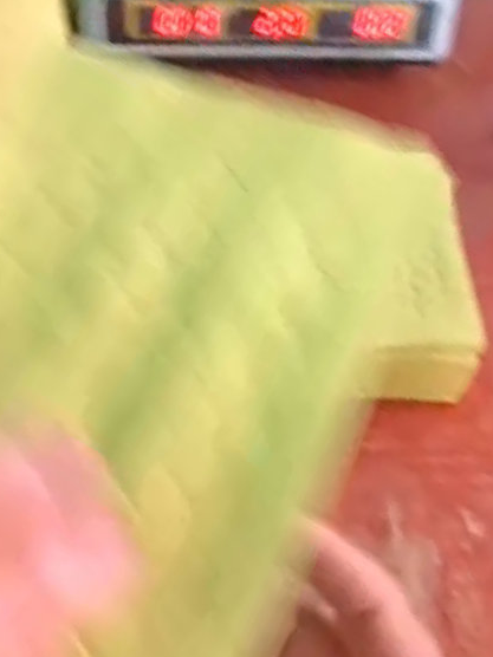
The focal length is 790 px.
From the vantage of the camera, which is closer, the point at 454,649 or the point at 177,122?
the point at 177,122

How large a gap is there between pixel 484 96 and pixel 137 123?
577 millimetres

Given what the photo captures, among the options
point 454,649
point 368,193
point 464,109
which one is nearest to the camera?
point 368,193

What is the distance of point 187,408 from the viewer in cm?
17.5

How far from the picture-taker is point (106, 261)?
0.642 ft

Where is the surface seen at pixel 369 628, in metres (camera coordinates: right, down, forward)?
(0.037, 0.089, 0.243)

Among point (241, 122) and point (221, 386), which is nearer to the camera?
point (221, 386)

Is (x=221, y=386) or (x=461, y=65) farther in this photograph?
(x=461, y=65)

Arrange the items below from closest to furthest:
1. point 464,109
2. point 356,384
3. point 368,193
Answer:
1. point 356,384
2. point 368,193
3. point 464,109

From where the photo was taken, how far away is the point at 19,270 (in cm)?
19.1

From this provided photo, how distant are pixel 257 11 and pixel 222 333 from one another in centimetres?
54.3

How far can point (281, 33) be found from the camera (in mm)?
666

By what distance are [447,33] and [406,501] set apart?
15.72 inches

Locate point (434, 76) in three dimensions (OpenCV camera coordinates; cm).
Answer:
(17.1, -23.0, 71.9)

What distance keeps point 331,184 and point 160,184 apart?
4.5 cm

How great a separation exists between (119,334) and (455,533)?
37.3cm

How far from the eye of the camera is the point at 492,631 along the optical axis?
47.7 cm

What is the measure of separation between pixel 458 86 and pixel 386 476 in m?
0.389

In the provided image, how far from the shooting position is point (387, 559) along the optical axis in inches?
19.20

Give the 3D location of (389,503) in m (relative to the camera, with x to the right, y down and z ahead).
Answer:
(0.089, 0.109, 0.505)

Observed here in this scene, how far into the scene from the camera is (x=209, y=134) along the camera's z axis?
0.213 m

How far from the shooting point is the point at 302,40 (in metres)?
0.671

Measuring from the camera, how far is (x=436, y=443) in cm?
53.1
